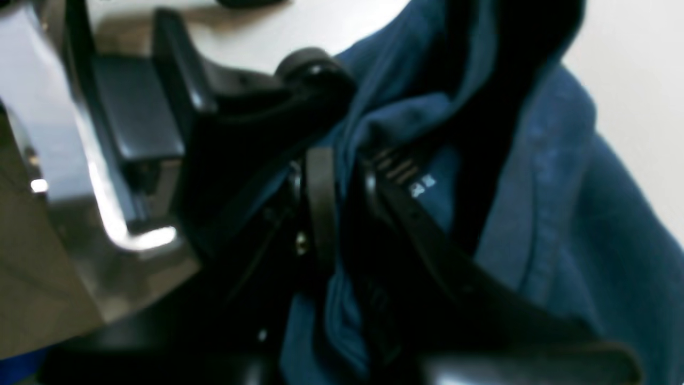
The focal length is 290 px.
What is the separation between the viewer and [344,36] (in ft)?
0.497

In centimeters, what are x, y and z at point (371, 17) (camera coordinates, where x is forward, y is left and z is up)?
(15.3, -1.5, 9.2)

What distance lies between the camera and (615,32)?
0.539 feet

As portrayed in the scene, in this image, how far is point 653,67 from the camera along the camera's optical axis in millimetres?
164

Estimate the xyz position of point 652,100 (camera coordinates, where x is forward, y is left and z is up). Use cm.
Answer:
(16.2, -17.5, 5.2)

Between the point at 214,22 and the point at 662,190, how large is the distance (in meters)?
0.255

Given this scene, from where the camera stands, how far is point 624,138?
0.159 meters

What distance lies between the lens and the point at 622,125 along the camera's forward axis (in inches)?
6.27

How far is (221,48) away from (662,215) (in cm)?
25.0

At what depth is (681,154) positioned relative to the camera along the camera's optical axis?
161 mm

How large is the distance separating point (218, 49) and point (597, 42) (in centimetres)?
20.7

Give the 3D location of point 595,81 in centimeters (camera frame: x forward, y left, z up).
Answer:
(16.0, -14.0, 6.2)

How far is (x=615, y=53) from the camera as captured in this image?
16.3 cm

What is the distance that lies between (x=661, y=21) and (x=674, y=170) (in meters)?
0.089

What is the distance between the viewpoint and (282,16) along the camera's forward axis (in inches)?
5.92

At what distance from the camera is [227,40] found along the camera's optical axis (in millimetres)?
148
